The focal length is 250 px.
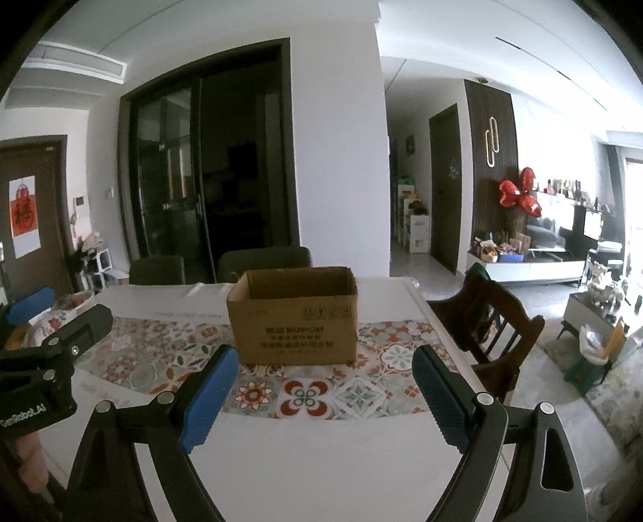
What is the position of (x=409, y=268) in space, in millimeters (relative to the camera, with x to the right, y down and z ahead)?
(1089, -106, 3086)

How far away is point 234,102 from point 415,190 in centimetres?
330.1

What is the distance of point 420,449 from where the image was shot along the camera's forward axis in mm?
263

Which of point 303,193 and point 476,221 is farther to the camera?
point 476,221

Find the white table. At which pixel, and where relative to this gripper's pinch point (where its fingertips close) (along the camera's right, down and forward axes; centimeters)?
(322, 462), offset (-0.6, 21.1, 13.3)

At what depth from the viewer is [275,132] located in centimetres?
149.7

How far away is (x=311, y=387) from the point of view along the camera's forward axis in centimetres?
40.4

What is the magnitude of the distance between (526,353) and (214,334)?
0.762 metres

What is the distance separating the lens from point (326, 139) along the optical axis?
136.5cm

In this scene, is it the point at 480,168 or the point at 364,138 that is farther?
the point at 480,168

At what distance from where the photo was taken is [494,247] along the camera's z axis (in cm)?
198.2

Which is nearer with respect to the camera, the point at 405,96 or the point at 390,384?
the point at 390,384

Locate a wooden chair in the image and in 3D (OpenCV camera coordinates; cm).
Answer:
[494,321], at (48.5, 13.0, 58.3)

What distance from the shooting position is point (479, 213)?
86.27 inches

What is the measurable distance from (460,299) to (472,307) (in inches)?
1.96

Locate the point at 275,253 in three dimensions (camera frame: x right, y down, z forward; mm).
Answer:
(-186, -87, 916)

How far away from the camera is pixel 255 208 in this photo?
1699mm

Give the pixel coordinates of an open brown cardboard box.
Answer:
[295, 317]

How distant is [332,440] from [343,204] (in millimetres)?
1404

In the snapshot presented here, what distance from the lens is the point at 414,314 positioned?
0.615 meters
